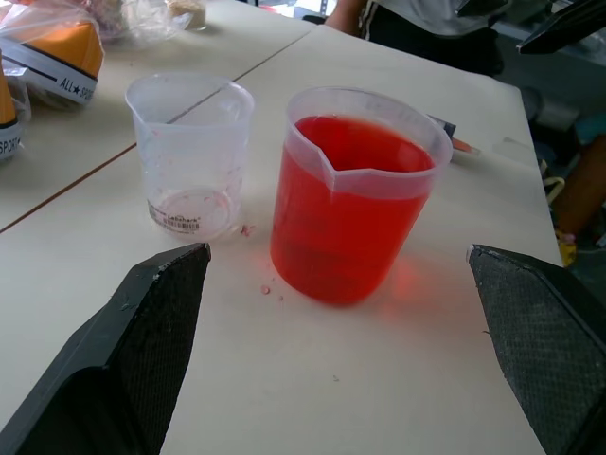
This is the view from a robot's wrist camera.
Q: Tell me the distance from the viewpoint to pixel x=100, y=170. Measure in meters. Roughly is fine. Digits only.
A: 0.27
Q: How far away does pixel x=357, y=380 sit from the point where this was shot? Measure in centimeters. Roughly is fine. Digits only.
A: 20
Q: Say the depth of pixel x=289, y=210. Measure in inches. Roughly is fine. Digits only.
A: 8
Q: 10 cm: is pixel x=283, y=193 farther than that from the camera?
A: yes
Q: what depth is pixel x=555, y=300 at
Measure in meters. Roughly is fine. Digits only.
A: 0.07
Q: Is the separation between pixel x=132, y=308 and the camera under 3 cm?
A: no
